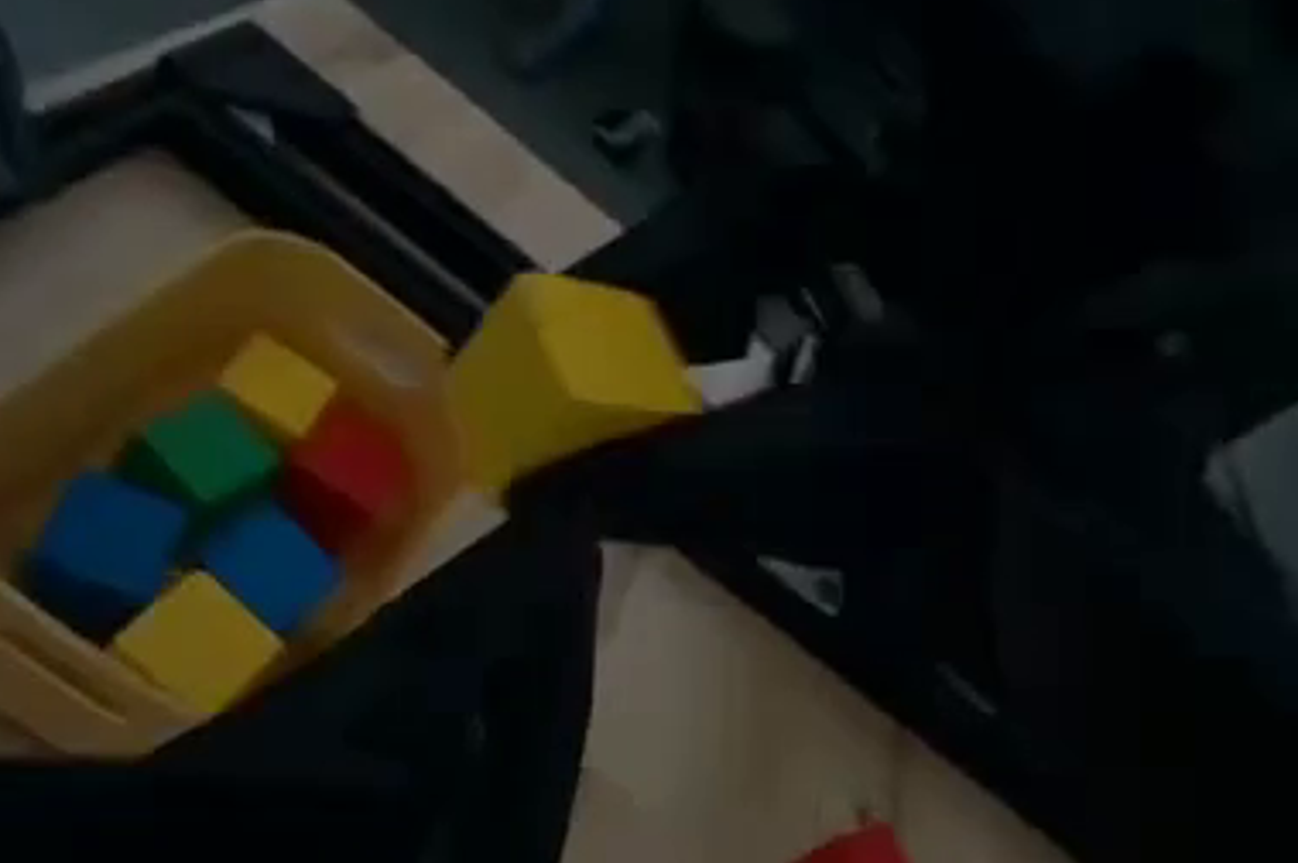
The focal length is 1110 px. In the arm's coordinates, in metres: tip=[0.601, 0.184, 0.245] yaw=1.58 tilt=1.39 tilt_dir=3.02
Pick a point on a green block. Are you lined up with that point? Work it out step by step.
Green block: pixel (203, 457)
Spot straight below the gripper: below the picture
Error right in the picture ≈ -0.054 m
Error up in the picture ≈ 0.159 m
Picture right, in the arm's axes = (cos(yaw), sin(yaw)) = (cos(1.58), sin(1.58)) = (-0.009, 1.000)
Picture up, in the arm's axes = (-sin(yaw), cos(yaw)) = (-1.000, -0.009)
Move = error right × picture right + error up × picture up = -0.054 × (-0.009, 1.000) + 0.159 × (-1.000, -0.009) = (-0.159, -0.055) m
Goal = tip + move = (0.601, 0.184) + (-0.159, -0.055) = (0.442, 0.129) m
Distance to move = √((-0.159)² + (-0.055)²) = 0.168 m
Lined up (within 0.02 m)? 0.168 ≥ 0.02, so no
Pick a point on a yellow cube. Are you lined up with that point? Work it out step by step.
Yellow cube: pixel (570, 371)
Spot straight below the gripper: below the picture
Error right in the picture ≈ -0.011 m
Error up in the picture ≈ 0.070 m
Picture right, in the arm's axes = (cos(yaw), sin(yaw)) = (cos(1.58), sin(1.58)) = (-0.009, 1.000)
Picture up, in the arm's axes = (-sin(yaw), cos(yaw)) = (-1.000, -0.009)
Move = error right × picture right + error up × picture up = -0.011 × (-0.009, 1.000) + 0.070 × (-1.000, -0.009) = (-0.070, -0.012) m
Goal = tip + move = (0.601, 0.184) + (-0.070, -0.012) = (0.531, 0.172) m
Distance to move = √((-0.070)² + (-0.012)²) = 0.071 m
Lined up (within 0.02 m)? 0.071 ≥ 0.02, so no
